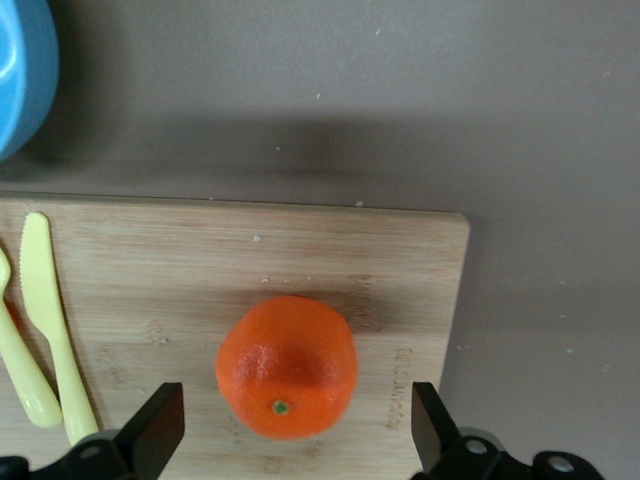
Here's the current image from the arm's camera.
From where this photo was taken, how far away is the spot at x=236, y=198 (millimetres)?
218 millimetres
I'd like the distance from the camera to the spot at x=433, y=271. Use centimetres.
21.8 centimetres
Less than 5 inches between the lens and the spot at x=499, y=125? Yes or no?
No
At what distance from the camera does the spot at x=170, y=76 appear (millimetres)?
195 millimetres
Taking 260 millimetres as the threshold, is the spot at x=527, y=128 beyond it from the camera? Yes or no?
No
